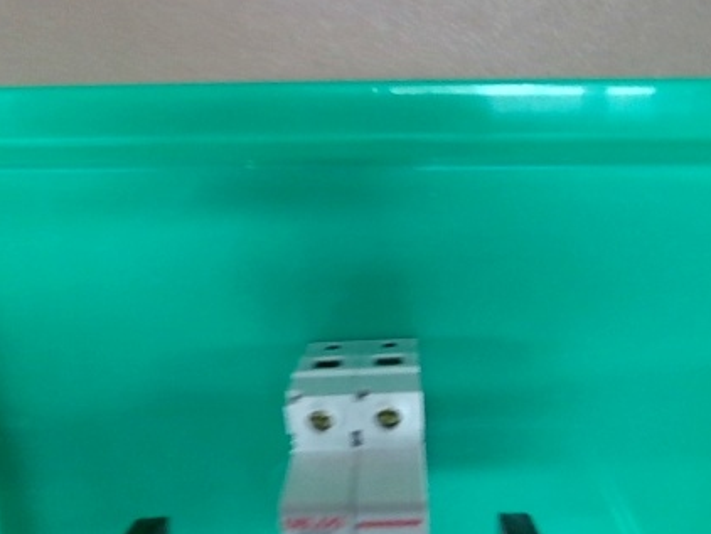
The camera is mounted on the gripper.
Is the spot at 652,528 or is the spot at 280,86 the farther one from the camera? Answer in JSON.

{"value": "spot at 652,528"}

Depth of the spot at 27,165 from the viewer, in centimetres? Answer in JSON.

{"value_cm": 19.8}

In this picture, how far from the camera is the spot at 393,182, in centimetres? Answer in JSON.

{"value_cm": 19.3}

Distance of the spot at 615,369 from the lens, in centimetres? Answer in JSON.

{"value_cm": 20.4}

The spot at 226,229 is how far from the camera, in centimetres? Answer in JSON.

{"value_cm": 20.1}

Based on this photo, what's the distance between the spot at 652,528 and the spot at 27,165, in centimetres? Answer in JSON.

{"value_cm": 23.6}

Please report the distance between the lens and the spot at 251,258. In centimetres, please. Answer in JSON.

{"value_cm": 20.3}

